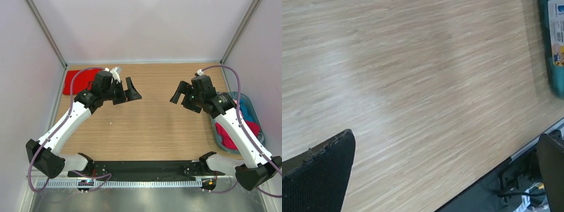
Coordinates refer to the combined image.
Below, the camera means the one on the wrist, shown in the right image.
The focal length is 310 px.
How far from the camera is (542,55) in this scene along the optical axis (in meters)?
0.589

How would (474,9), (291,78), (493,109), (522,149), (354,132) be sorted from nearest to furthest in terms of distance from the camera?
(291,78) → (354,132) → (474,9) → (493,109) → (522,149)

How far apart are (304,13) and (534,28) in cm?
40.8

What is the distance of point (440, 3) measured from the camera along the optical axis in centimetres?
43.8

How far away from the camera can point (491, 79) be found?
51.4 cm

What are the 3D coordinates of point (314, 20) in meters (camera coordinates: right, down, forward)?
(-0.118, -0.093, 0.346)

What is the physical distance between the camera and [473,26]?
477mm

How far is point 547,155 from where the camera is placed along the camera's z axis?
0.130 m

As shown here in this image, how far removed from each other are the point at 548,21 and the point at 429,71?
275 mm

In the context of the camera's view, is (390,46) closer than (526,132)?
Yes

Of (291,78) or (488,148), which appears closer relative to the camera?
(291,78)

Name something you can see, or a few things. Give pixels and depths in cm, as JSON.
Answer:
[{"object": "basket", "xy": [562, 28], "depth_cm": 52.6}]

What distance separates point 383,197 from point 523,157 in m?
0.291

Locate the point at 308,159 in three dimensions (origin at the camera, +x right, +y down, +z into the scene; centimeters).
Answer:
(-4.0, 1.9, 11.2)

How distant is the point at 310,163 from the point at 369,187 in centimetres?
31.3

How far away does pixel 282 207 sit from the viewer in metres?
0.089

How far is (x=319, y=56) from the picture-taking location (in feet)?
1.158

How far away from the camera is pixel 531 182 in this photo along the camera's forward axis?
589mm
